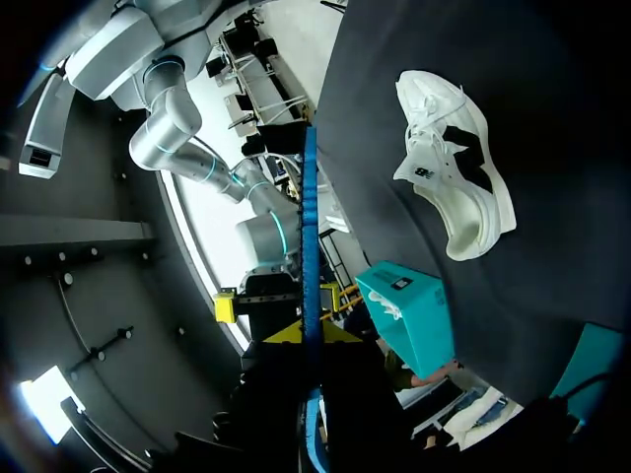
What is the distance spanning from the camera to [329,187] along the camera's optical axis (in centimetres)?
105.8

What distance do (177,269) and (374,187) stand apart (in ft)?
10.683

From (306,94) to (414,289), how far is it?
3.013m

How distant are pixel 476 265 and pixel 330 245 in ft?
9.938

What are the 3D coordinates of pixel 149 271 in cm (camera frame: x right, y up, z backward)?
(-262.1, -47.7, -253.7)

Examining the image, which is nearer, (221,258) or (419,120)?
(419,120)

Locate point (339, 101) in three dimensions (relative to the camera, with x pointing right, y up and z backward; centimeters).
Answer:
(7.5, 40.7, -50.5)

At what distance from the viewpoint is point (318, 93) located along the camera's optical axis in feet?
6.881

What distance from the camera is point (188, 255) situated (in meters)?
2.755

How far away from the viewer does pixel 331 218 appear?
3.005m

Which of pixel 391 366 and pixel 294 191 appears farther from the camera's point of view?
pixel 294 191

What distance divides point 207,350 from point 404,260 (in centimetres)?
358.5

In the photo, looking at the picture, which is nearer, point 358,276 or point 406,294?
point 406,294

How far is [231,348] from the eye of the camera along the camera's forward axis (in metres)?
3.013

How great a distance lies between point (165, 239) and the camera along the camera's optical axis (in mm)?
2714

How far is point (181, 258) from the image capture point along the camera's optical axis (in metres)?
2.787

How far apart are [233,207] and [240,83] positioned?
2297mm

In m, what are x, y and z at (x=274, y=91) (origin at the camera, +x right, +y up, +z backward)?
(-0.735, 2.826, -3.116)

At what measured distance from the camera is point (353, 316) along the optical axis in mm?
1969

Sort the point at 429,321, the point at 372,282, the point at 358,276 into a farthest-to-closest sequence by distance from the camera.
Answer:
the point at 358,276, the point at 372,282, the point at 429,321

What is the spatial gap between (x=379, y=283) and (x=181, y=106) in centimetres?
72.1

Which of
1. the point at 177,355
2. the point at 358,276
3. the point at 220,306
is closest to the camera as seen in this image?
the point at 220,306

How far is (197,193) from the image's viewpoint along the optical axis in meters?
3.066
